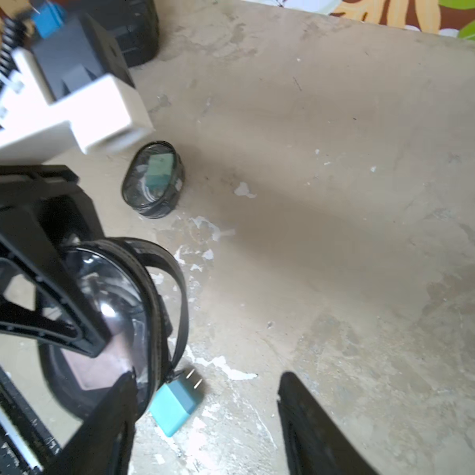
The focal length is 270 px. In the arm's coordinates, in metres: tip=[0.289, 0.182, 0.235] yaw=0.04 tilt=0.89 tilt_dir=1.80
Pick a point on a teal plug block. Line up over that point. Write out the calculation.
Teal plug block: at (177, 398)
Where the gripper would land: (254, 368)
Error right in the image ~ -0.080 m
Error up in the image ~ -0.028 m
Image right, in the arm's axes = (cos(yaw), sin(yaw)) = (cos(0.04), sin(0.04)) = (0.999, 0.040)
Image up, in the arm's axes = (-sin(yaw), cos(yaw)) = (-0.040, 0.999)
Move = error right * image right + error up * image up = -0.080 * (0.999, 0.040) + (-0.028) * (-0.040, 0.999) = (-0.079, -0.031) m
Goal = tip + move = (0.289, 0.182) + (-0.079, -0.031) = (0.210, 0.151) m
Length of the move = sqrt((-0.079)**2 + (-0.031)**2) = 0.085 m
Already lined up (within 0.02 m)? 0.085 >= 0.02, so no
